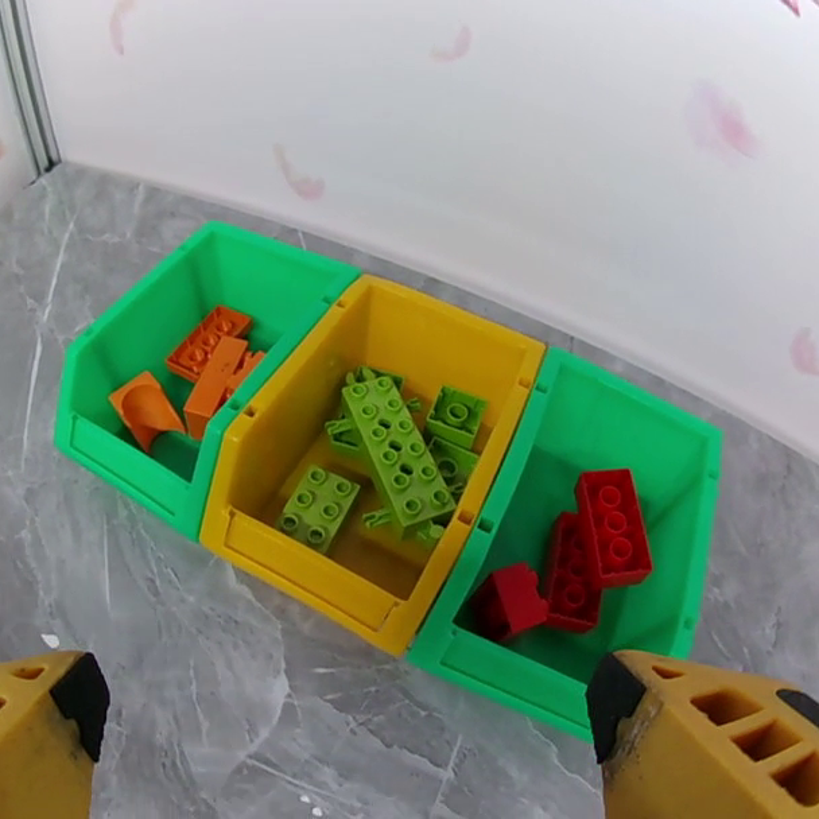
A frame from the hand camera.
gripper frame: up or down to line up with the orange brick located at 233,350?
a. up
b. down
b
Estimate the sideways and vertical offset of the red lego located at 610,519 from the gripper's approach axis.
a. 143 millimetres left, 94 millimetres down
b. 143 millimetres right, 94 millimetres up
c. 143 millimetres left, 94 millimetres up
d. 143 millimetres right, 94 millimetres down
d
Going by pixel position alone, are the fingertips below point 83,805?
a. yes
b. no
b
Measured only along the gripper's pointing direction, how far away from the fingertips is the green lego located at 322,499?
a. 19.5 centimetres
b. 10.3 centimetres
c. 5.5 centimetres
a
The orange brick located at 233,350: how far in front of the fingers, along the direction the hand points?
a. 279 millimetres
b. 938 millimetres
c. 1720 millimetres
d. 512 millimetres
a
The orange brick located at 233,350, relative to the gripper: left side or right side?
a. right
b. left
b
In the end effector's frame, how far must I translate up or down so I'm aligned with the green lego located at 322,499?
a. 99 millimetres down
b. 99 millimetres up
a
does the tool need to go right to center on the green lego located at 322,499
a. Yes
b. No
b
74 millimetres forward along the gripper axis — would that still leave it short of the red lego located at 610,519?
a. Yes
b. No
a
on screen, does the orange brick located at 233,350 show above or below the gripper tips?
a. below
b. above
b
